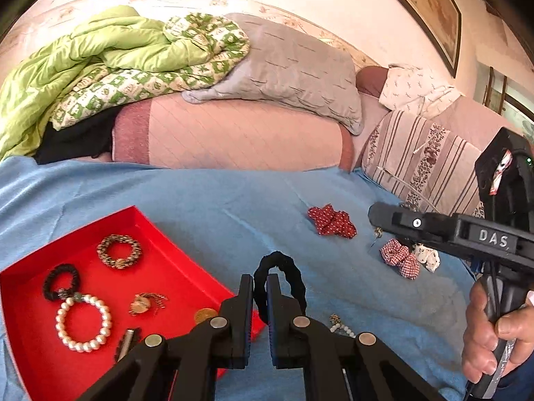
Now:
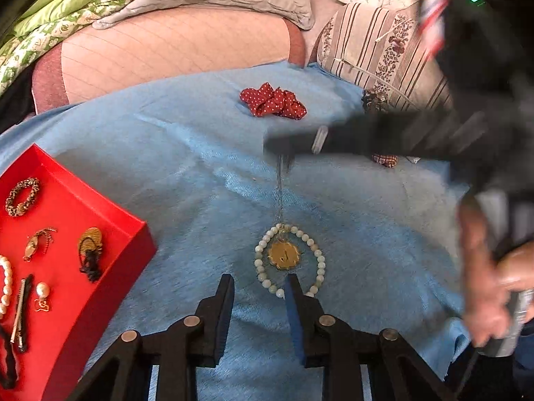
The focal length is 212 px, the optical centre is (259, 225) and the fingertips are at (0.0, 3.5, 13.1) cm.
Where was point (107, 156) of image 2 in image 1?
[204, 245]
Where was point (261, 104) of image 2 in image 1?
[325, 226]
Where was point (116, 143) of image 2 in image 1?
[210, 235]
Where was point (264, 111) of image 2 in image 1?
[327, 232]
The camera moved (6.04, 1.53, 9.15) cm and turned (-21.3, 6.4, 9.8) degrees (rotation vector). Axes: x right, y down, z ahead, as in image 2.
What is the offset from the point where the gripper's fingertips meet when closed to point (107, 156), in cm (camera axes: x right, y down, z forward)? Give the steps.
In image 1: (204, 245)
Lens distortion: too large to triangulate
Estimated depth ≈ 18.5 cm
Right of the camera ≈ -17.3 cm
Down from the camera ≈ -7.8 cm
Offset = (right, down, depth) − fingertips = (-17.3, -7.8, 18.5) − (0.0, 3.5, 13.1) = (-17.3, -11.3, 5.4) cm
Would closing now pinch that exact spot? no
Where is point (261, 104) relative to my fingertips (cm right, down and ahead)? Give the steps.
In image 1: (325, 226)
Lens distortion: too large to triangulate
Estimated depth ≈ 26.4 cm
Right of the camera ≈ 0.2 cm
Down from the camera ≈ -16.9 cm
Offset = (right, down, depth) − fingertips = (0.2, -16.9, 26.4) − (0.0, 3.5, 13.1) = (0.2, -20.4, 13.3) cm
Would closing now pinch that exact spot? no
